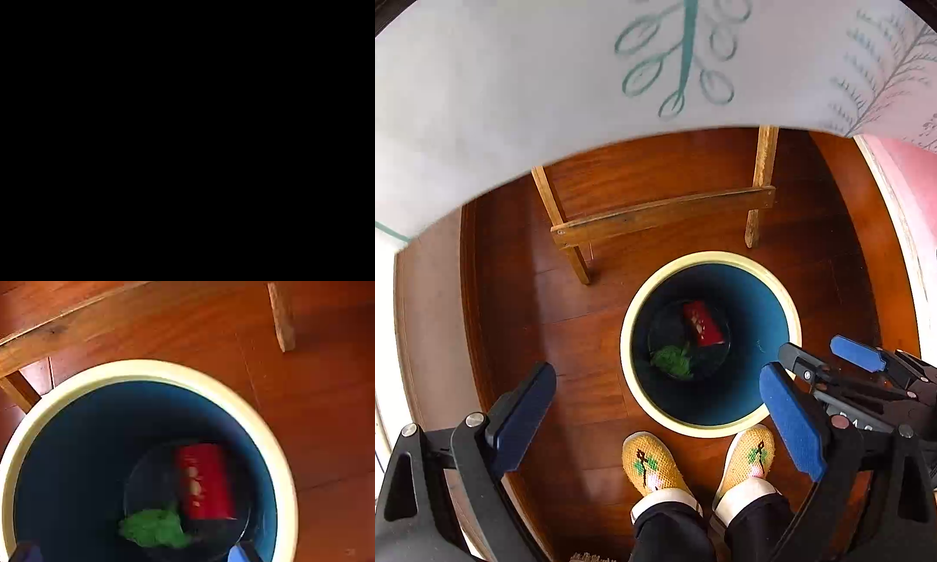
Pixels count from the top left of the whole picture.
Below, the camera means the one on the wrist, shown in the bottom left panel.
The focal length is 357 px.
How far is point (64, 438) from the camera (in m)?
0.324
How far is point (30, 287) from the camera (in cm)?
60.9
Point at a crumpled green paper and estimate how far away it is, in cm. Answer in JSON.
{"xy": [154, 528], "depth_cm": 45.5}
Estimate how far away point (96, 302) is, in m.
0.365
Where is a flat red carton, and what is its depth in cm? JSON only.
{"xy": [205, 482], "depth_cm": 43.9}
